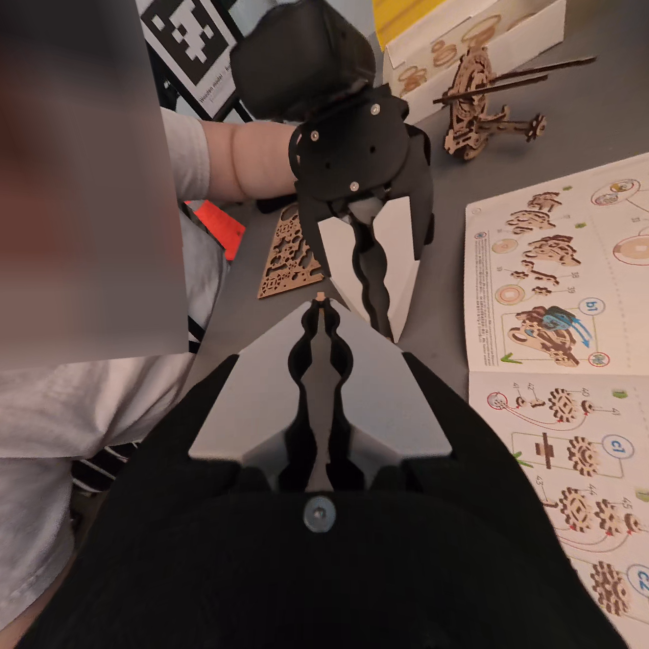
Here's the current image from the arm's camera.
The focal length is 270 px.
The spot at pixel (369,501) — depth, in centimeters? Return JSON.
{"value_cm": 5.2}
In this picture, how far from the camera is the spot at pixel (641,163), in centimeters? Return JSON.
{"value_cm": 17.4}
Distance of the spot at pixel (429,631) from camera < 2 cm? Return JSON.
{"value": false}
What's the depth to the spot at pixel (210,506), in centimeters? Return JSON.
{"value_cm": 5.1}
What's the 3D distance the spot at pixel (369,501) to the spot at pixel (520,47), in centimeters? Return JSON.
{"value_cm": 41.5}
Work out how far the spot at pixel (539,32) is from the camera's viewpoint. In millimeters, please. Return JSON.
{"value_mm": 256}
